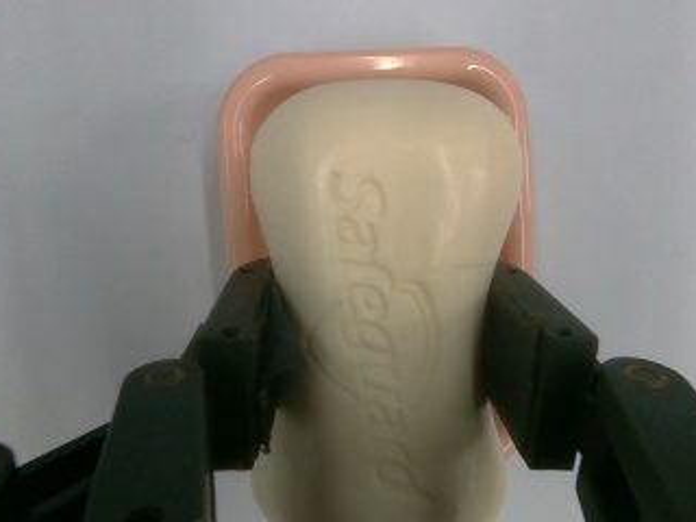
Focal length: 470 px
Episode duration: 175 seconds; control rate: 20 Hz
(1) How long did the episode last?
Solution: 175 seconds
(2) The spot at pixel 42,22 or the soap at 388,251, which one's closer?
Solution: soap at 388,251
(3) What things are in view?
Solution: A bar of soap, a pink dish, black gripper fingers
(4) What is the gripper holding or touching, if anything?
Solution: The gripper's fingers are on either side of a cream bar of soap and appear to be gripping it.
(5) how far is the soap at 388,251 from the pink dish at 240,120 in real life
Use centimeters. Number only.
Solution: 6.9
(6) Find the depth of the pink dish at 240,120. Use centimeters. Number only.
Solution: 12.6
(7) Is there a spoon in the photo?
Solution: No
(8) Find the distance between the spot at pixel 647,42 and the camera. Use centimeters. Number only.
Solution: 17.1
